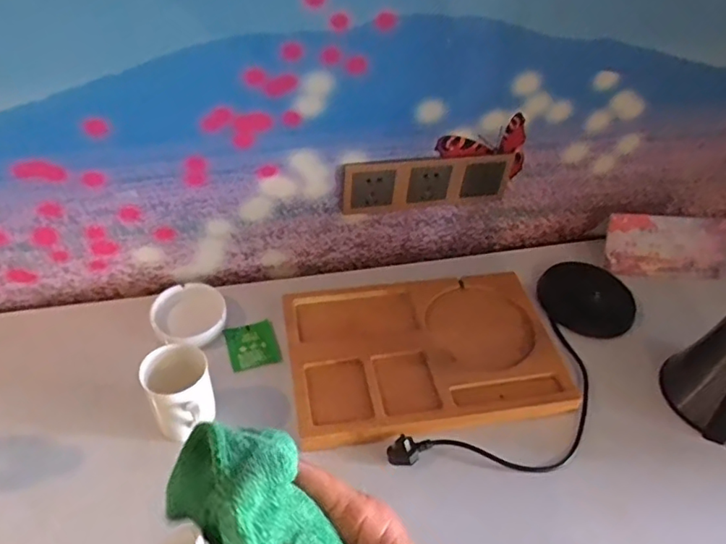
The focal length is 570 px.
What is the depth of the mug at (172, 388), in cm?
62.8
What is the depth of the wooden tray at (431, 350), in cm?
76.7
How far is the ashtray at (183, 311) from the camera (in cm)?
76.3
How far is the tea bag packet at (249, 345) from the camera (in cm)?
77.2
